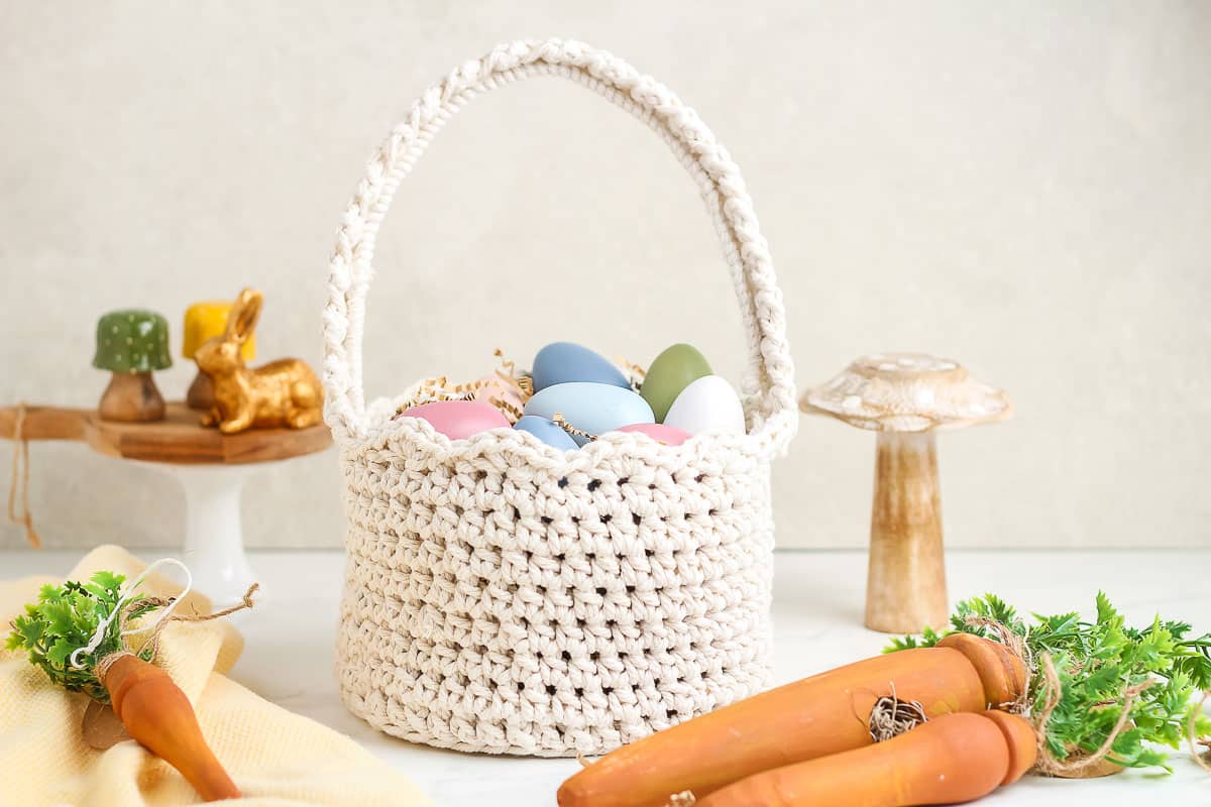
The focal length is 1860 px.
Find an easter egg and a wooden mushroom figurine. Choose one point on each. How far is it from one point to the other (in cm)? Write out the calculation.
Easter egg: at (589, 407), depth ≈ 85.9 cm
Wooden mushroom figurine: at (906, 472), depth ≈ 98.8 cm
Gap in the image plane ≈ 17.0 cm
Depth gap = 98.8 - 85.9 = 12.9 cm
Total distance = √(gap in the image plane² + depth gap²) = √(17.0² + 12.9²) = 21.3 cm
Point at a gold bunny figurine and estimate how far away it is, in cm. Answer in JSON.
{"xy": [256, 383], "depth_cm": 101.7}
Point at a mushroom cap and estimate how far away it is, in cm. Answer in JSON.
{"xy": [906, 394], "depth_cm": 96.8}
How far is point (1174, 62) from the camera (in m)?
1.146
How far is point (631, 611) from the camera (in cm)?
80.2
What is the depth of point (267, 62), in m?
1.151
